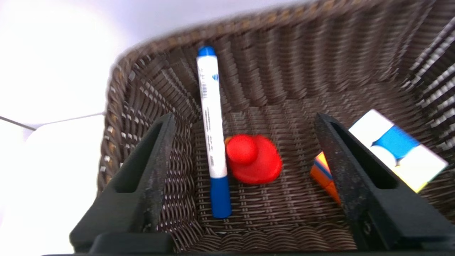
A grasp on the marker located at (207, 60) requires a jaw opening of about 15 millimetres.
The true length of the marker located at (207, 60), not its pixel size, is 147 millimetres.
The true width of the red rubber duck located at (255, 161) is 46 millimetres.
